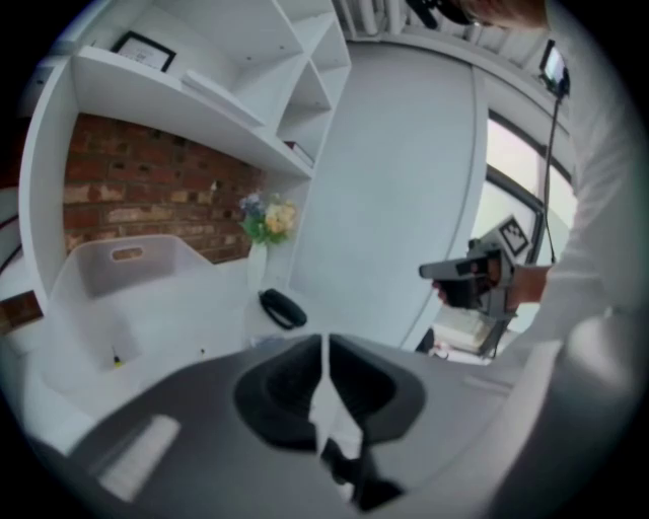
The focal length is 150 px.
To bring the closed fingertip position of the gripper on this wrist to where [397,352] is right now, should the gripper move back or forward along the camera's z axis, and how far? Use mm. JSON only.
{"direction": "back", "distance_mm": 37}

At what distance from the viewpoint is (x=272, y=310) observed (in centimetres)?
51.0

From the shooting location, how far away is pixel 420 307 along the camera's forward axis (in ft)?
2.736

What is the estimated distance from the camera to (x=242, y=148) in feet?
1.157

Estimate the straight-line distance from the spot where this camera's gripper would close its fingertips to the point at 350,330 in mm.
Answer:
492

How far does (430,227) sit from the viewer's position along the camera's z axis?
742mm

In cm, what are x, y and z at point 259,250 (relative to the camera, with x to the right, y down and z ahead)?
(-26.7, -3.8, 58.1)

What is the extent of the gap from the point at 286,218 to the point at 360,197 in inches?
19.05

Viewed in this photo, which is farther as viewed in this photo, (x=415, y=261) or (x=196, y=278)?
(x=415, y=261)

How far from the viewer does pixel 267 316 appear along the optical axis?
481 millimetres

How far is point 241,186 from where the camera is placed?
0.599 m

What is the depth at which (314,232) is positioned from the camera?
94.6 cm

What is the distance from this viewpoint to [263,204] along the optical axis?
1.776ft

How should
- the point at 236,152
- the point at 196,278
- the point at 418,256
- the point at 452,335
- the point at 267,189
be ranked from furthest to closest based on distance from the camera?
1. the point at 452,335
2. the point at 418,256
3. the point at 267,189
4. the point at 236,152
5. the point at 196,278

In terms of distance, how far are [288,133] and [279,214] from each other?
0.394m

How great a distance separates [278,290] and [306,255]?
0.375 m

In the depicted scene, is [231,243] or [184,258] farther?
[231,243]

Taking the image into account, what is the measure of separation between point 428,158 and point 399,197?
0.298m

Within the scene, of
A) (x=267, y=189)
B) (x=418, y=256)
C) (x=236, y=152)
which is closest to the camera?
(x=236, y=152)

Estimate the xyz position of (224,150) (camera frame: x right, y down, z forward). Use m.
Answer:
(-0.332, -0.361, 0.381)

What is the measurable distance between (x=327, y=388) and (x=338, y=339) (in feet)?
1.051

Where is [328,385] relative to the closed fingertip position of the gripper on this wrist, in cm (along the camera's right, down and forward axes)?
(-0.3, 25.1, 19.9)

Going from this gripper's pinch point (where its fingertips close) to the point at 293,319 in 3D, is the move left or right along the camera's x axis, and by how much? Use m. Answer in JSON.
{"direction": "left", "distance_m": 0.114}

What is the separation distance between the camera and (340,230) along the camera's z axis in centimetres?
89.3

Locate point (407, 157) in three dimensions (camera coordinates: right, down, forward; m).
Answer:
(0.456, -0.580, 0.705)

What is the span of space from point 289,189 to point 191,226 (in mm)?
420

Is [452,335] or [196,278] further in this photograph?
[452,335]
